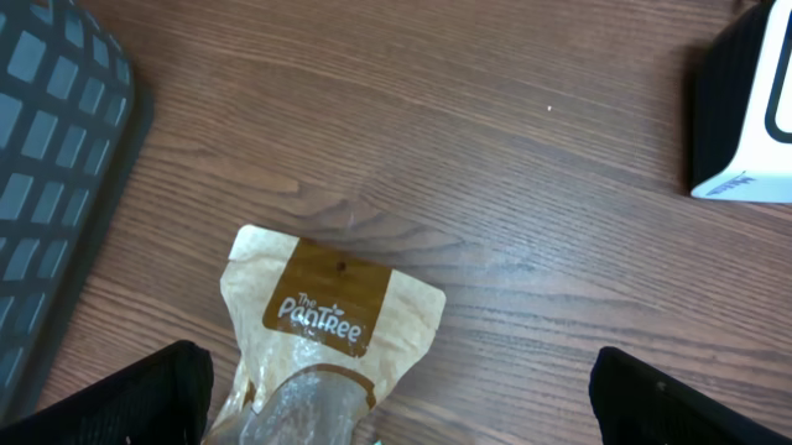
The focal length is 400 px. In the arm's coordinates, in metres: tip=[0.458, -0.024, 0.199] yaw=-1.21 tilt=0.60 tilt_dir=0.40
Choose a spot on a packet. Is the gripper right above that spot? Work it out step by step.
Packet: at (337, 317)
Where the gripper would land: (402, 312)
Gap right in the image ≈ -0.040 m
Gap up in the image ≈ -0.002 m
Image right, in the arm's axes = (cos(yaw), sin(yaw)) = (cos(-1.21), sin(-1.21)) = (0.353, -0.936)
Image up, in the arm's axes = (-sin(yaw), cos(yaw)) = (0.936, 0.353)
Move = gap right · image right + gap up · image up = -0.040 · (0.353, -0.936) + (-0.002) · (0.936, 0.353) = (-0.016, 0.037) m
Target = tip + move = (0.458, -0.024) + (-0.016, 0.037) = (0.442, 0.013) m
Distance to move = √((-0.016)² + 0.037²) = 0.040 m
Lined up (within 0.02 m)? 0.040 ≥ 0.02, so no
